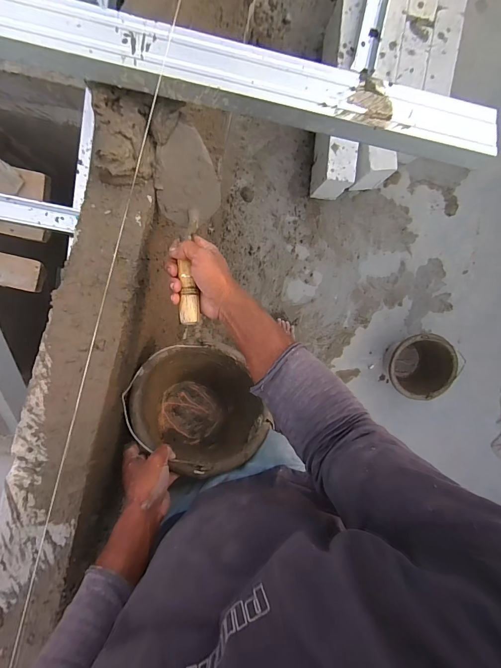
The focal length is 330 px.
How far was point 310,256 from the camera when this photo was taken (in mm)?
1313

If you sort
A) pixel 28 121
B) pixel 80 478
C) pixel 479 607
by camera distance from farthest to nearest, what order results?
pixel 28 121 → pixel 80 478 → pixel 479 607

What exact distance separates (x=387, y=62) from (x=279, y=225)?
1.954 ft

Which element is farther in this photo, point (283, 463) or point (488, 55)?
point (488, 55)

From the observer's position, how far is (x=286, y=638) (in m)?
0.19

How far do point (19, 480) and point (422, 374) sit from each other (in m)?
1.31

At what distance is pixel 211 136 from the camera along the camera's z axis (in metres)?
0.98

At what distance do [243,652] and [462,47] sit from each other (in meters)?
1.92

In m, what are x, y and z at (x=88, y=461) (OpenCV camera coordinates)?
(-0.216, 0.170, 0.445)

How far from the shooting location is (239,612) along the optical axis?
0.23m

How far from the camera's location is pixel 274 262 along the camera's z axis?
4.283 feet

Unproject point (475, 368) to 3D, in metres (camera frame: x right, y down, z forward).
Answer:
(0.977, 0.148, 1.451)

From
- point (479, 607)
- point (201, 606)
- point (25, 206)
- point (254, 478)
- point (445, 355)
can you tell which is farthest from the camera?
point (445, 355)

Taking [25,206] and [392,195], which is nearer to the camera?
[25,206]

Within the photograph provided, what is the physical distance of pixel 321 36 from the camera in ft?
4.01

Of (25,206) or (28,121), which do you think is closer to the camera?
(25,206)

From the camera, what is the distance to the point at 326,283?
1.33m

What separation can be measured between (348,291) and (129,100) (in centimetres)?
104.3

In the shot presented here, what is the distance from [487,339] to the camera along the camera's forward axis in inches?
54.97

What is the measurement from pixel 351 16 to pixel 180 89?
39.12 inches

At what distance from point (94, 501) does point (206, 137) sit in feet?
2.98

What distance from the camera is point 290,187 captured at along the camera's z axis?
1.25 m

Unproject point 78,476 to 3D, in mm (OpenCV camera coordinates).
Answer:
(-229, 191, 447)
